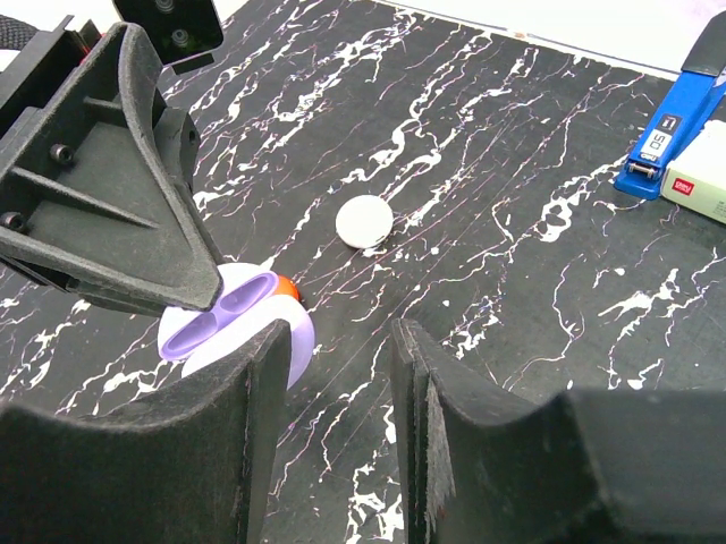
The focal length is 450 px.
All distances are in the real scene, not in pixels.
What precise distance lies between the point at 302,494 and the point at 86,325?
10.93 inches

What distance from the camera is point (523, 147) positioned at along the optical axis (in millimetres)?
396

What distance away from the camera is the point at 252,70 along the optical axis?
22.32 inches

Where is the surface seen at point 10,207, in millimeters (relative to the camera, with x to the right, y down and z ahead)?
(-116, -23, 145)

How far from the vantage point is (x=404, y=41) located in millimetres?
516

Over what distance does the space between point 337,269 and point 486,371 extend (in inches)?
5.88

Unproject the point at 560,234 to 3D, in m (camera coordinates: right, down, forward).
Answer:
(0.153, -0.033, 0.346)

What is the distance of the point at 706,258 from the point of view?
308mm

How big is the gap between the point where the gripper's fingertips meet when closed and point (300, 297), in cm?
23.5

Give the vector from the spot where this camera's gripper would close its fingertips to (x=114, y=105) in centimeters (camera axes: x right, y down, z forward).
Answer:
(-8.5, -8.0, 1.4)

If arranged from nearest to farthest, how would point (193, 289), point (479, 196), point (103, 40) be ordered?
point (193, 289), point (103, 40), point (479, 196)

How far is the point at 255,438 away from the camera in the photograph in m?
0.099

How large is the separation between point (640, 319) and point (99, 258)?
1.041ft

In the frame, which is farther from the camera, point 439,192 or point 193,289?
point 439,192

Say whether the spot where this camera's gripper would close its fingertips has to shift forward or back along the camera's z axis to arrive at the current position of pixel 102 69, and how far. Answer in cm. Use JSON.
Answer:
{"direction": "forward", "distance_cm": 1.9}

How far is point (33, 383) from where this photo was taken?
410 mm

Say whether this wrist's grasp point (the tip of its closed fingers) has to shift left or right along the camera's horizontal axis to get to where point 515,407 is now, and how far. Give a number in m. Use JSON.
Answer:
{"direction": "right", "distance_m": 0.032}

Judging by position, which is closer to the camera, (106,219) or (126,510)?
(126,510)

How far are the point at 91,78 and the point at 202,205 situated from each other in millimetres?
310

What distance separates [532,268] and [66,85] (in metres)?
0.303

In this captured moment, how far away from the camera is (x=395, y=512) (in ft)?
0.924

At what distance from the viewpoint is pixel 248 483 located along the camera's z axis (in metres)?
0.092

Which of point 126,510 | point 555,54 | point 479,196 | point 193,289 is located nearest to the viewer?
point 126,510

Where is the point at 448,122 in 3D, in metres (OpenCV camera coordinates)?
(0.083, -0.150, 0.435)

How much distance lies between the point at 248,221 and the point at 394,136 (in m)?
0.167

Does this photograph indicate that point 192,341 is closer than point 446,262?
Yes

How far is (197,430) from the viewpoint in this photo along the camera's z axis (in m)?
0.062
